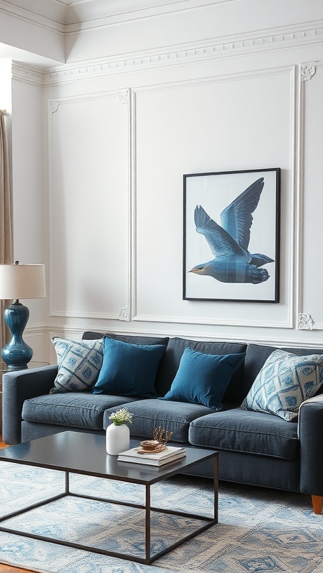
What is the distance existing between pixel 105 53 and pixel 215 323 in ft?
7.87

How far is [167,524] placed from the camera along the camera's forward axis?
12.1 ft

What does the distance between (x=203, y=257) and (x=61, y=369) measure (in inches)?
53.4

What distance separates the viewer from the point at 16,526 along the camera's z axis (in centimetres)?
365

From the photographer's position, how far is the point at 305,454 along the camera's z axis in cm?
384

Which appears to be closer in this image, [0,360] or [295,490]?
[295,490]

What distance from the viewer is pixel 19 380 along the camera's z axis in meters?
4.99

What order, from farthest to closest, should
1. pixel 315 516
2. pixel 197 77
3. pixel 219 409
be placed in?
pixel 197 77 > pixel 219 409 > pixel 315 516

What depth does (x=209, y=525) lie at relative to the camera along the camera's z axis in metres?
3.63

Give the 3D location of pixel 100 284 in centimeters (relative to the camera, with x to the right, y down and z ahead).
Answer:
(-52, -2, 601)

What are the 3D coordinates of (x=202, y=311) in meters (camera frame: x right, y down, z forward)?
(0.31, 0.19, 5.46)

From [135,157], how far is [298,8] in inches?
64.6

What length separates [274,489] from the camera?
4.34 meters

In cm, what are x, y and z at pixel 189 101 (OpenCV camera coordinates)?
(21, -141, 551)

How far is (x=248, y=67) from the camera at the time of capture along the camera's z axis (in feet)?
17.1

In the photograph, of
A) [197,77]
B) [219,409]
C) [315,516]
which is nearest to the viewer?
[315,516]

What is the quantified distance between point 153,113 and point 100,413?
8.03 ft

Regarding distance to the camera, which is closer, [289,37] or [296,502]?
[296,502]

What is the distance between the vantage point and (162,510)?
386 centimetres

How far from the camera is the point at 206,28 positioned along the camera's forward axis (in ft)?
17.7

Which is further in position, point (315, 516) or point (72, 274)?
point (72, 274)

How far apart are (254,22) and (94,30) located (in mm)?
1451

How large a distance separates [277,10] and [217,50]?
0.51m
